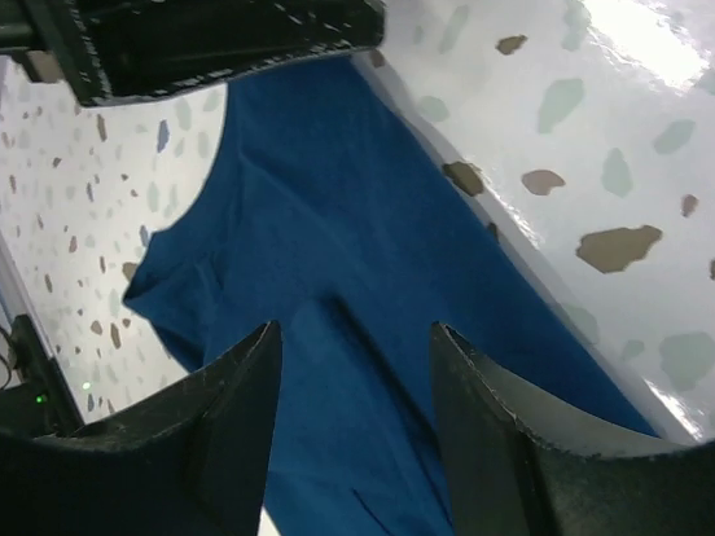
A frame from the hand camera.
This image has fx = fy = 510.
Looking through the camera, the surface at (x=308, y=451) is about 9.8 inches away.
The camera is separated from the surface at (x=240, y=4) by 5.3 inches.
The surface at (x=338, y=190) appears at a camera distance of 8.6 inches.
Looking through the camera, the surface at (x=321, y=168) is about 8.8 inches away.
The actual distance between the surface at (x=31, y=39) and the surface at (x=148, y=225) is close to 9.0 inches.
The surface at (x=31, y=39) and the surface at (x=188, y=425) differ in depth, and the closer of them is the surface at (x=188, y=425).
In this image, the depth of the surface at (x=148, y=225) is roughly 13.6 inches.
